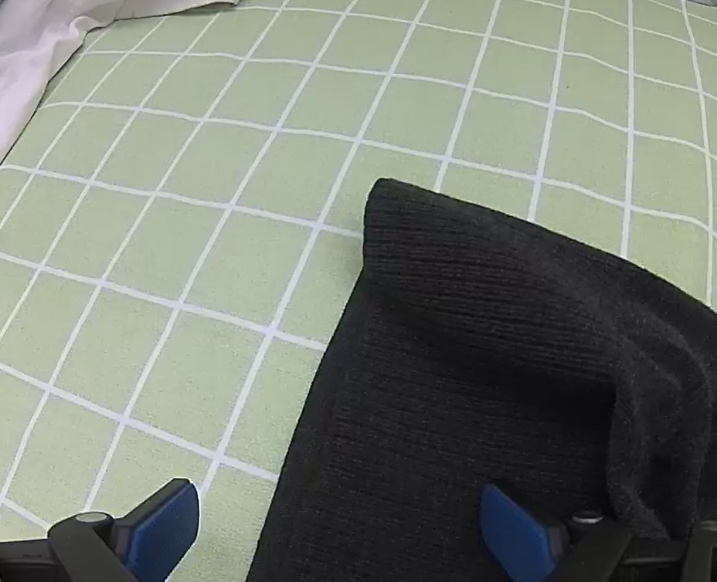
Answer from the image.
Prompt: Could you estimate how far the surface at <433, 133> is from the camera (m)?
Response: 0.237m

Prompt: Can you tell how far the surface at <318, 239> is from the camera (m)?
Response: 0.214m

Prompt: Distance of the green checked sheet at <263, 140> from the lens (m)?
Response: 0.244m

